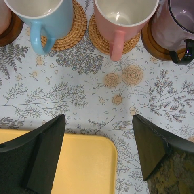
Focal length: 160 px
How far from the camera would you say the mauve cup @ x=187, y=20 is?
Somewhere near 28.3 cm.
From this vantage point, how far off is the light blue cup @ x=45, y=16?
19.4 cm or so.
How far does the camera sit from the salmon pink cup @ x=122, y=16?
About 28.8 cm from the camera.
What is the distance between the camera and the surface at x=27, y=177?
Close to 7.4 cm.
Which is nearer to us in this shot, the wooden coaster @ x=155, y=44 or the surface at x=14, y=142?
The surface at x=14, y=142.
Need depth of the surface at x=92, y=73 from the camera.
30.1 cm, roughly.
Report the point-to-point distance between the light blue cup @ x=45, y=16 and the mauve cup @ x=187, y=20.
About 24.7 cm, straight-line.
